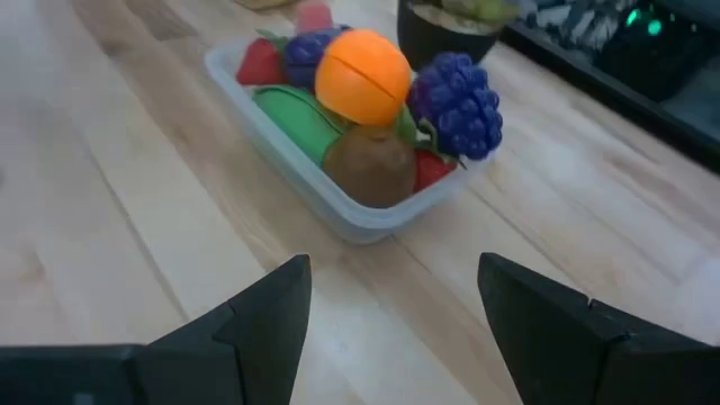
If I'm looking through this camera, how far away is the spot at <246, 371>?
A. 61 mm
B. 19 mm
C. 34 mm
A
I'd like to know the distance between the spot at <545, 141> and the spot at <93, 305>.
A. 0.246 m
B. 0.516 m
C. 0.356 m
C
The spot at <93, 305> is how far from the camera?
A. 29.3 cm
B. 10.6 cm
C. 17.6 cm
C
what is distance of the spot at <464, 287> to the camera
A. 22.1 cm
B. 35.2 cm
A
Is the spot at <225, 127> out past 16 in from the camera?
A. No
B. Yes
A
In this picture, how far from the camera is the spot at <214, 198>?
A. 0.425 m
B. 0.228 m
B
